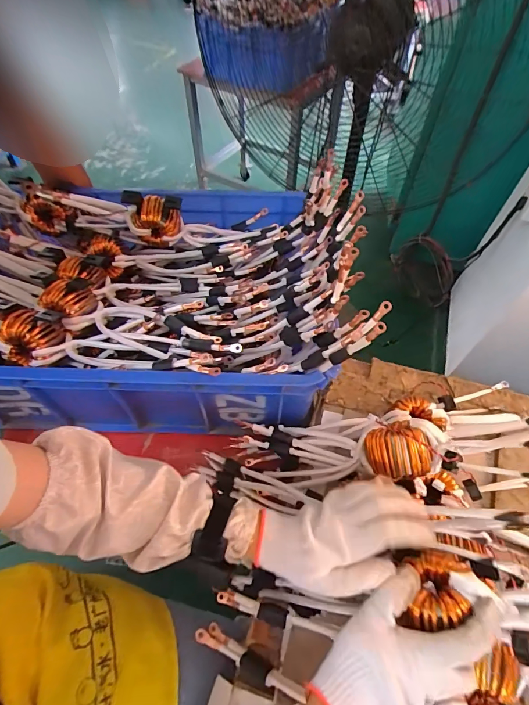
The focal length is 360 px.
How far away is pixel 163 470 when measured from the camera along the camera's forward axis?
0.385 meters

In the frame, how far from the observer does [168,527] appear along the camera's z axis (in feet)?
1.151

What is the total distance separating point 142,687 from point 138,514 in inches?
10.20

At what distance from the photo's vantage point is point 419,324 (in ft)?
5.417

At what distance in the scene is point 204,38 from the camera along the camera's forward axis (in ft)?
4.237

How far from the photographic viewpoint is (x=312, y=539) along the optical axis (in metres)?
0.355

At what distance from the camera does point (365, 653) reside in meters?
0.306

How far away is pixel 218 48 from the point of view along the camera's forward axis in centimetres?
121.2

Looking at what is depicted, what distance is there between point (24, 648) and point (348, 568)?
38.0 cm

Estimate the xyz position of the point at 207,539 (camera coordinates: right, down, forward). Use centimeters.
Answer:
(-5.8, 19.0, 36.6)

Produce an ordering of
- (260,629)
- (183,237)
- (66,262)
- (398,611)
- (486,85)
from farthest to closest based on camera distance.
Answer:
1. (486,85)
2. (183,237)
3. (66,262)
4. (260,629)
5. (398,611)

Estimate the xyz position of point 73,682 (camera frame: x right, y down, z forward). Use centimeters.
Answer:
(-21.5, 37.1, 40.5)

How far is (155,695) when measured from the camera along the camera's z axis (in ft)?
1.421

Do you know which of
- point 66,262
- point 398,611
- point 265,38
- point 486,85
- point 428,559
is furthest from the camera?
point 486,85

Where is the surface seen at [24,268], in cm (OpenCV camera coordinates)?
(-41.3, -14.5, 61.9)

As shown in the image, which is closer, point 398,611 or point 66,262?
point 398,611

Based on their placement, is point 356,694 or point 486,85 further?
point 486,85

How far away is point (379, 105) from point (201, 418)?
2.568ft

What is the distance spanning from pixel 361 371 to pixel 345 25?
0.747m

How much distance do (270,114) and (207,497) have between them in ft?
3.362

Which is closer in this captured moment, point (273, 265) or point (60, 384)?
point (60, 384)

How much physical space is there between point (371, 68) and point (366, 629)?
960 mm

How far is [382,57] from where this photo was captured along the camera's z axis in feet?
2.388
